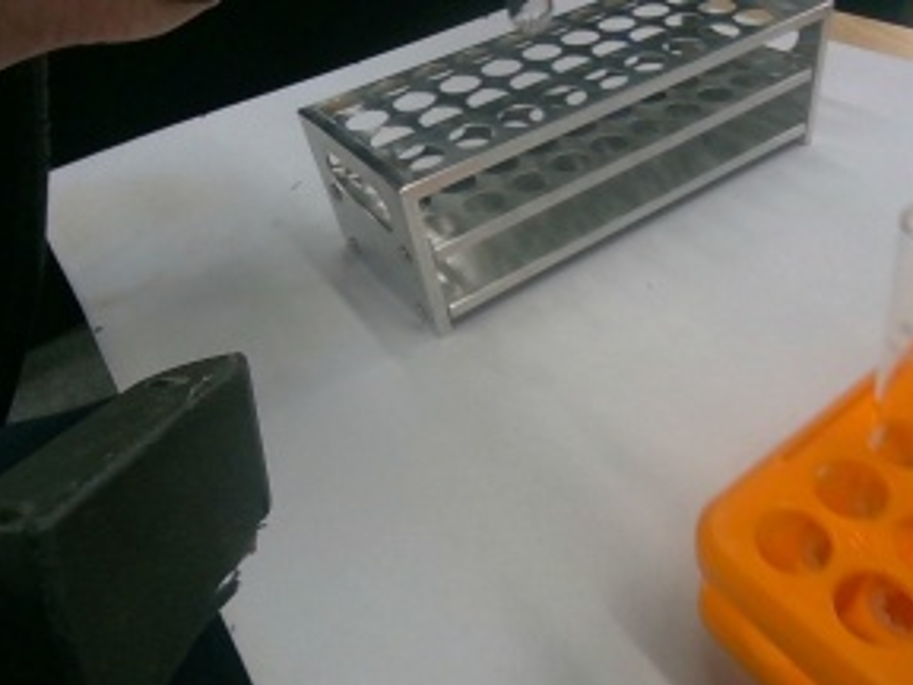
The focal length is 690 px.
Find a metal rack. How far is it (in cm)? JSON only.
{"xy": [505, 150], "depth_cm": 26.9}
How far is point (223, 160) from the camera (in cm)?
44.4
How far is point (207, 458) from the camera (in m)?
0.08
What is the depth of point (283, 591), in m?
0.22
